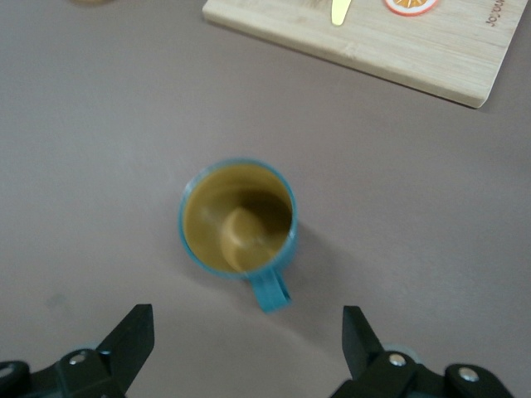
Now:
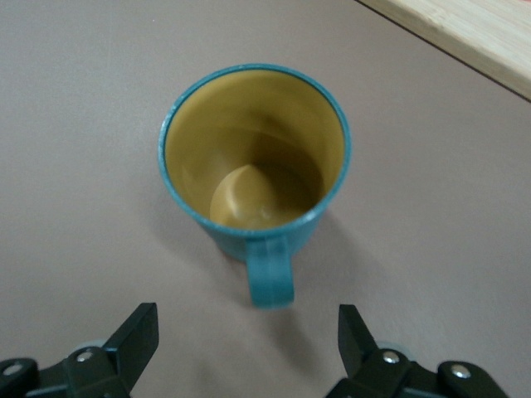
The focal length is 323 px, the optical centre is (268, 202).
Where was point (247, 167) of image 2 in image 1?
[238, 209]
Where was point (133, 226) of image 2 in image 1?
[171, 275]
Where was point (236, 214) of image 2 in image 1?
[240, 245]
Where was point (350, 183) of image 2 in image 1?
[315, 200]
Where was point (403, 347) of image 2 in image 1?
[377, 307]
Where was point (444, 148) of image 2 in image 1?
[378, 152]
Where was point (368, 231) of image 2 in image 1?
[336, 232]
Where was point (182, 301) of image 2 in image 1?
[221, 317]
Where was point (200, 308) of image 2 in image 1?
[234, 318]
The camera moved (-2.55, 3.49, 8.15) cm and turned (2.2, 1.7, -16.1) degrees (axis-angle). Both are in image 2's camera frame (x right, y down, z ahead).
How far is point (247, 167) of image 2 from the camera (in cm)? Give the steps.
Same point in image 1: (238, 209)
Lens distortion: small
Without the rotation = (238, 209) rotated by (-2.2, -1.7, 16.1) degrees = (226, 211)
Shift in y = 211 − 167 = 44 px
Pixels from centre = 211 − 202 = 9 px
Depth = (focal length × move down − pixels from centre × move ahead) ÷ shift = (323 × 3.49 − 9 × 8.15) ÷ 44 = (1127.27 − 73.35) ÷ 44 = 1053.92 ÷ 44 = 24.0 cm
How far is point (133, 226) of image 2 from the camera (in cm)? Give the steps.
Same point in image 1: (171, 275)
Lens distortion: small
Without the rotation = (171, 275) rotated by (-2.2, -1.7, 16.1) degrees = (141, 257)
Shift in y = 257 − 226 = 31 px
Pixels from centre = 257 − 202 = 55 px
Depth = (focal length × move down − pixels from centre × move ahead) ÷ shift = (323 × 3.49 − 55 × 8.15) ÷ 31 = (1127.27 − 448.25) ÷ 31 = 679.02 ÷ 31 = 21.9 cm
